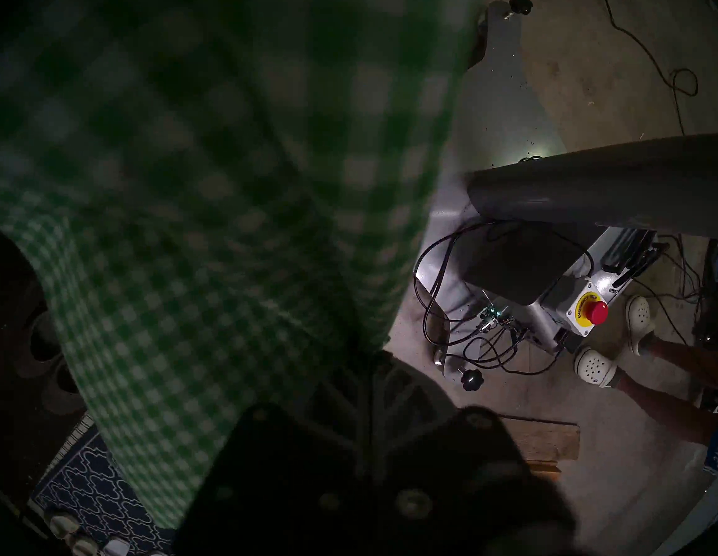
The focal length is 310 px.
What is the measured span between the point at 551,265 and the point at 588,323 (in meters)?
0.13

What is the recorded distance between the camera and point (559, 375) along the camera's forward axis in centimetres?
100.1

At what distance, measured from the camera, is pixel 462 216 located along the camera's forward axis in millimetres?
721

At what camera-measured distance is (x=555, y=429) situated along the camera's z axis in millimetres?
1026

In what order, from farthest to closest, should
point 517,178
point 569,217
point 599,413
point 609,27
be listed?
point 599,413, point 609,27, point 517,178, point 569,217

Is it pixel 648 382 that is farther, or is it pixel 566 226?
pixel 648 382

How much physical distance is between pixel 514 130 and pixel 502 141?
0.145 feet

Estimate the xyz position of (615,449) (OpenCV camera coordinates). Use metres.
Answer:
(1.235, 0.837, 1.187)

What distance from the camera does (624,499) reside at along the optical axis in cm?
136.0

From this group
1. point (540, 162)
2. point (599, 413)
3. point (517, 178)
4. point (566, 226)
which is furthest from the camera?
point (599, 413)

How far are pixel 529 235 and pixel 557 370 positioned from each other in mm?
614

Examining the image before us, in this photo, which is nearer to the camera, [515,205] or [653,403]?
[515,205]

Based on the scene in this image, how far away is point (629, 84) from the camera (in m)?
0.81

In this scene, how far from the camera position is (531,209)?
20.93 inches

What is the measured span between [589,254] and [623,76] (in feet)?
2.90

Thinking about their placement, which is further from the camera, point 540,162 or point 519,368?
point 519,368

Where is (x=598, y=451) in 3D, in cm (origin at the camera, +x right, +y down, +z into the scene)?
(108.8, 79.9, 115.5)

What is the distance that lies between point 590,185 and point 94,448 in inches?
53.28

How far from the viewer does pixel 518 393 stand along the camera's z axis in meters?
0.98

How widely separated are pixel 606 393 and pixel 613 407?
0.387 ft

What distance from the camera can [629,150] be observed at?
0.33 meters

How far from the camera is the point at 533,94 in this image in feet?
2.23

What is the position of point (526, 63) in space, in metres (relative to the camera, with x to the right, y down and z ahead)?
(0.477, -0.614, 0.747)
